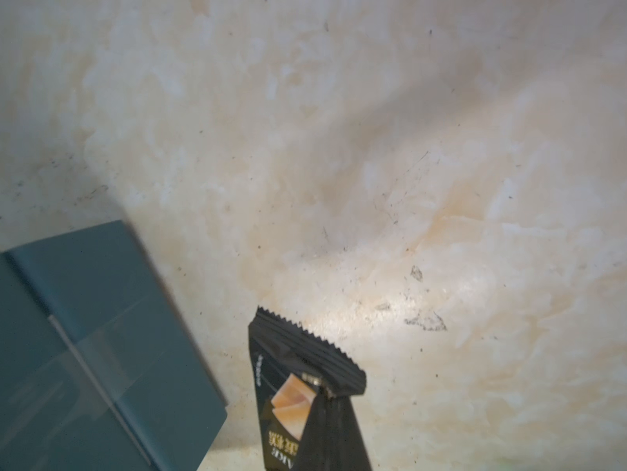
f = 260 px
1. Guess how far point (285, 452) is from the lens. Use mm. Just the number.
119
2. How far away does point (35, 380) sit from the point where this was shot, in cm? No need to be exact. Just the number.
17
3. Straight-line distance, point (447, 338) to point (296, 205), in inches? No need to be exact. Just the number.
6
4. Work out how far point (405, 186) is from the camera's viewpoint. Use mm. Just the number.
166
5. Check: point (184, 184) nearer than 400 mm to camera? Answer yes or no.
Yes
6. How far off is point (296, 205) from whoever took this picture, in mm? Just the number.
190
